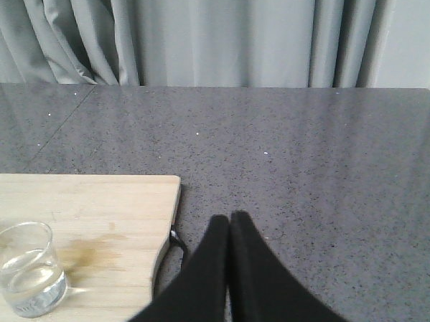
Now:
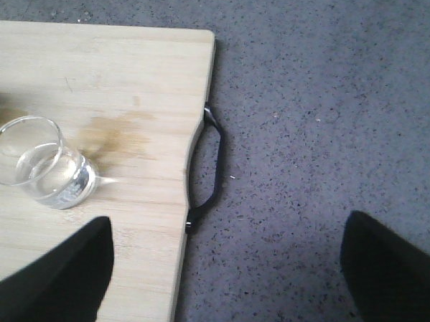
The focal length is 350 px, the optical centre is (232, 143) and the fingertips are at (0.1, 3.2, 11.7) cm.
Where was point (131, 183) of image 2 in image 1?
[101, 291]
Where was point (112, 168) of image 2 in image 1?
[84, 280]
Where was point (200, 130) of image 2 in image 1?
[166, 247]
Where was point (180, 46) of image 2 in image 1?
[152, 186]
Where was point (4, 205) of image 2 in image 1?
out of view
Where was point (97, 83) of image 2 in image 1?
[79, 214]
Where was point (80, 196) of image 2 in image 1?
[51, 305]
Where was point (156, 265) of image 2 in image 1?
out of view
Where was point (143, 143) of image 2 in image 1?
[115, 257]
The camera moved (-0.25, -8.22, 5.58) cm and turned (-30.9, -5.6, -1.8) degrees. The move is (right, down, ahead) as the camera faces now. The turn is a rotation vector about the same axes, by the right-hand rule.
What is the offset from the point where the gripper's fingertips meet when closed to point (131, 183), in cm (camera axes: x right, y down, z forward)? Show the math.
In image 1: (101, 291)
Lens distortion: small
Without the rotation = (101, 291) rotated by (30.9, 5.6, 1.8) degrees = (145, 89)
Disparity in y = 89 - 183 = -94 px
Pixels from centre = 89 - 143 = -54 px
Depth = (focal length · move down - pixels from centre · move ahead) / disparity = (350 · (-8.22) - (-54) · 5.58) / (-94) = (-2877 - (-301.32)) / (-94) = -2575.68 / (-94) = 27.4 cm
Right of the camera = (x - centre x) · depth / focal length = (131 - 232) · 27.4 / 350 = -7.9 cm
Down from the camera = (y - centre y) · depth / focal length = (183 - 143) · 27.4 / 350 = 3.1 cm
From the fingertips = (right, down, depth) - fingertips = (-7.9, 3.1, 27.4) - (0.1, 3.2, 11.7) = (-8.0, -0.1, 15.7) cm
Is that point where the fingertips would close? no
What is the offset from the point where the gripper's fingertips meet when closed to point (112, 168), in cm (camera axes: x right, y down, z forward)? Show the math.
In image 1: (84, 280)
Lens distortion: small
Without the rotation = (84, 280) rotated by (30.9, 5.6, 1.8) degrees = (129, 79)
Disparity in y = 79 - 168 = -89 px
Pixels from centre = 79 - 143 = -64 px
Depth = (focal length · move down - pixels from centre · move ahead) / disparity = (350 · (-8.22) - (-64) · 5.58) / (-89) = (-2877 - (-357.12)) / (-89) = -2519.88 / (-89) = 28.3 cm
Right of the camera = (x - centre x) · depth / focal length = (112 - 232) · 28.3 / 350 = -9.7 cm
Down from the camera = (y - centre y) · depth / focal length = (168 - 143) · 28.3 / 350 = 2.0 cm
From the fingertips = (right, down, depth) - fingertips = (-9.7, 2.0, 28.3) - (0.1, 3.2, 11.7) = (-9.8, -1.2, 16.6) cm
Is that point where the fingertips would close? no
